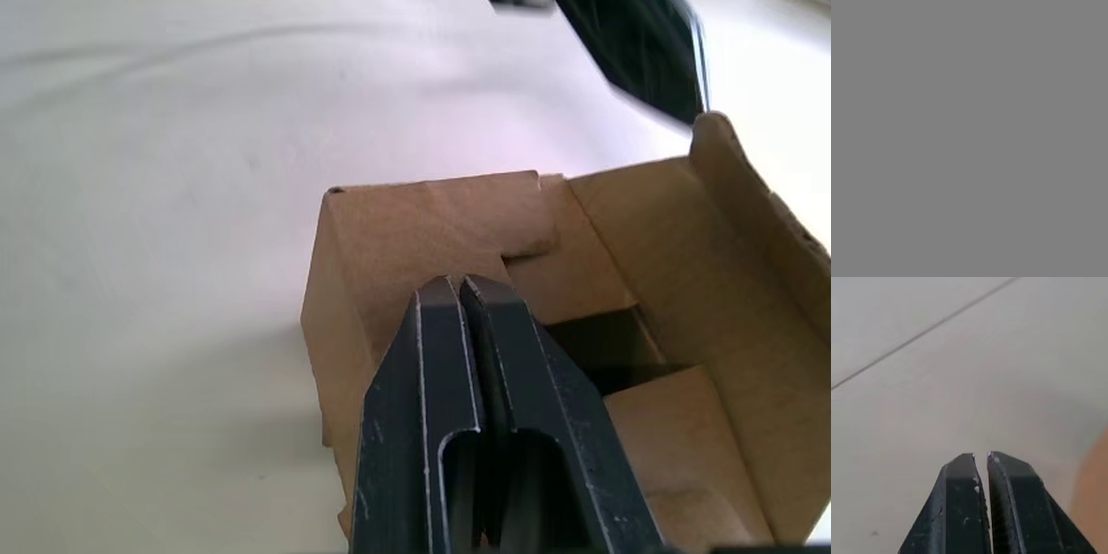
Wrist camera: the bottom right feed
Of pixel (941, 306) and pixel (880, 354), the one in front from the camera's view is pixel (880, 354).
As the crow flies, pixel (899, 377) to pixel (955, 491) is 18 centimeters.
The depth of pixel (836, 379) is 22 centimeters.
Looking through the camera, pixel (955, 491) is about 7 centimeters away.
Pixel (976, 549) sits 6 centimeters from the camera.
